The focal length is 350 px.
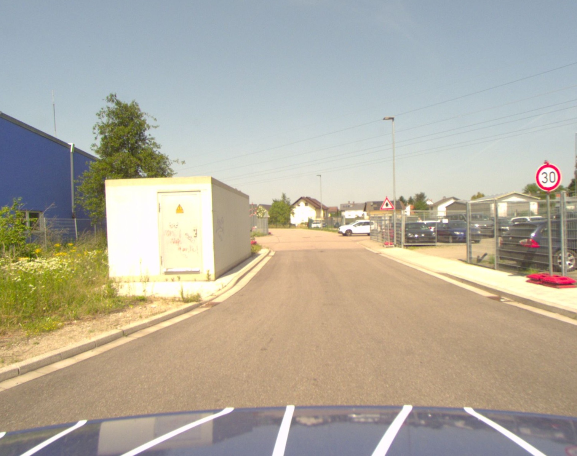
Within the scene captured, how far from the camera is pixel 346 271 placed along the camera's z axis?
40.0ft

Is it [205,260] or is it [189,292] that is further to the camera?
[205,260]

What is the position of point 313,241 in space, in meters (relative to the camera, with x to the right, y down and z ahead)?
(2.07, 1.11, 28.01)

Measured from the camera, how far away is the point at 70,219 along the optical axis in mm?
22586

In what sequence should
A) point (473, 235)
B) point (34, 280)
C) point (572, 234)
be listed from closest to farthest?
point (34, 280), point (572, 234), point (473, 235)

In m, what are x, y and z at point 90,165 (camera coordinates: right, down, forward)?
(-14.00, -4.41, 24.76)

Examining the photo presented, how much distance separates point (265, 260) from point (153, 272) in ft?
25.9

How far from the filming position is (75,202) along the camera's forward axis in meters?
23.1

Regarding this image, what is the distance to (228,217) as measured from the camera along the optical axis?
1174 cm

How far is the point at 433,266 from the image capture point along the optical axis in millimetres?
12569

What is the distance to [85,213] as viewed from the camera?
24058 mm

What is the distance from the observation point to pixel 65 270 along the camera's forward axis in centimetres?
779

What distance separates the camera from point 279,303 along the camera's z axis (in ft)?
25.4

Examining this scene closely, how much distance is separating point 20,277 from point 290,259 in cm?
1191

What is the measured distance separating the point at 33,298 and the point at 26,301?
131 millimetres

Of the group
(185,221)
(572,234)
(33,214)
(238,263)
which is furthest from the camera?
(33,214)

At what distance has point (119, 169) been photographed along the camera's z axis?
20.6 meters

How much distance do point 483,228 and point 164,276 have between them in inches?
380

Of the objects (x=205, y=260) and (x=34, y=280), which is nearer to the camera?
(x=34, y=280)

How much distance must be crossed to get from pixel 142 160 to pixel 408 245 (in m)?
17.0

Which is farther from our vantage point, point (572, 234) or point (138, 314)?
point (572, 234)

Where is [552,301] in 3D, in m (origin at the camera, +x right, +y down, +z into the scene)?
(5.25, 1.45, 6.81)

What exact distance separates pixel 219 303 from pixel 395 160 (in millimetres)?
15428
